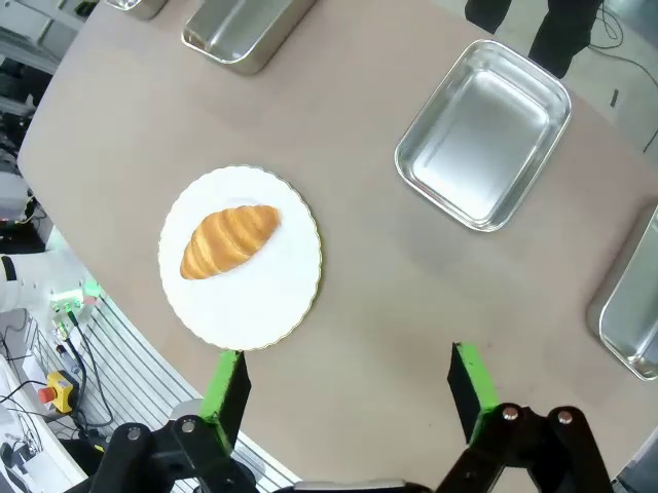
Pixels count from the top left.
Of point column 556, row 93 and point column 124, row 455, point column 124, row 455 is higher.
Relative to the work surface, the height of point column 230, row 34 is 0.0 cm.
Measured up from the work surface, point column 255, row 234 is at 1.8 cm.
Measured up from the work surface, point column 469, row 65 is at 3.6 cm.
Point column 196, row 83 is 0.0 cm above the work surface.
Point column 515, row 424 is 30.7 cm above the work surface.
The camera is 40.2 cm above the work surface.
